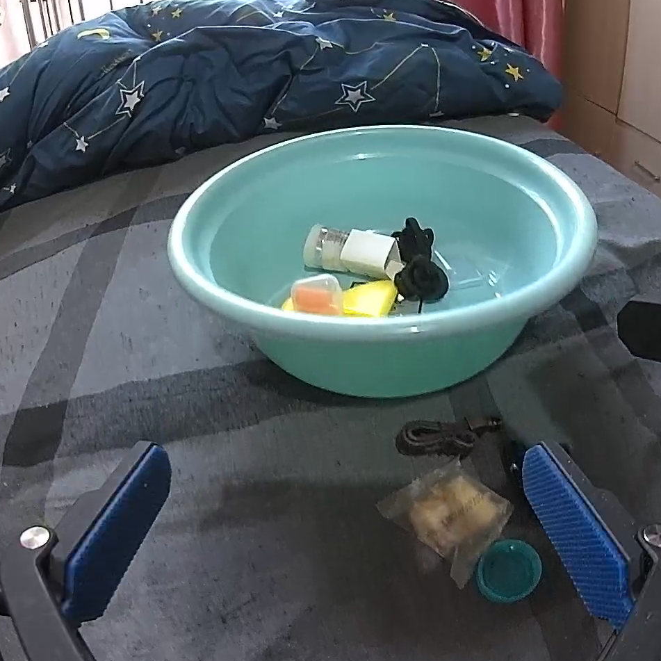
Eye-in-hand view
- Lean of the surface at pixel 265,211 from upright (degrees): 24
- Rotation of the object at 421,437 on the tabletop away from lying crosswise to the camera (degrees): 6
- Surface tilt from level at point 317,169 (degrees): 61
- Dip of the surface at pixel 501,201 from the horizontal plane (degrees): 76
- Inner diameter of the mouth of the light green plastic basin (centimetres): 25.6
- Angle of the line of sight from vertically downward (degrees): 46
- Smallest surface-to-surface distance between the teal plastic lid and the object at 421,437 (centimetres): 5.5
